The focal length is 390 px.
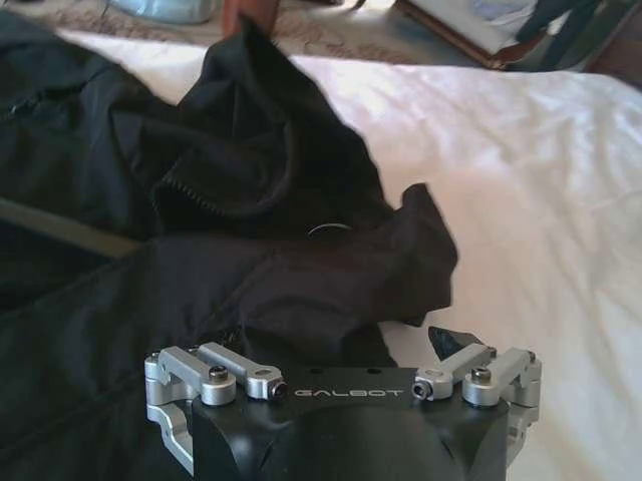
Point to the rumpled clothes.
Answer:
(251, 160)

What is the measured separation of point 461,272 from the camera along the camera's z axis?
0.358m

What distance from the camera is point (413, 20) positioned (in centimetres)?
373.8

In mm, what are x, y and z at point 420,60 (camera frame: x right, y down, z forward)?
(772, -1354, 2895)

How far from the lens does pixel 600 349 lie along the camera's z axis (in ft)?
1.125

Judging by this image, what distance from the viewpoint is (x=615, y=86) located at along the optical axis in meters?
1.119

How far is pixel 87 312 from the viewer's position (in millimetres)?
219

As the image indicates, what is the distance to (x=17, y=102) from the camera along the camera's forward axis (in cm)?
30.3

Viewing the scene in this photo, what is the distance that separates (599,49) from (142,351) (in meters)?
3.084

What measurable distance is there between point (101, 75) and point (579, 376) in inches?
18.45

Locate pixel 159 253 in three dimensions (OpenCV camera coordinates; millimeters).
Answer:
(-99, 6, 248)

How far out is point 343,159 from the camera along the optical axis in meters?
0.314

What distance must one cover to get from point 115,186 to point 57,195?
0.043 m

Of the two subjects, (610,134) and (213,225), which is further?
(610,134)

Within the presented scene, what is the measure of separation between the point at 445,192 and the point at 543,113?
19.15 inches

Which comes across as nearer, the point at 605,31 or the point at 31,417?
the point at 31,417

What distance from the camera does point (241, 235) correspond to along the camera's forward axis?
26.9cm

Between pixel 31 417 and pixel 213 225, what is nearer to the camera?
pixel 31 417
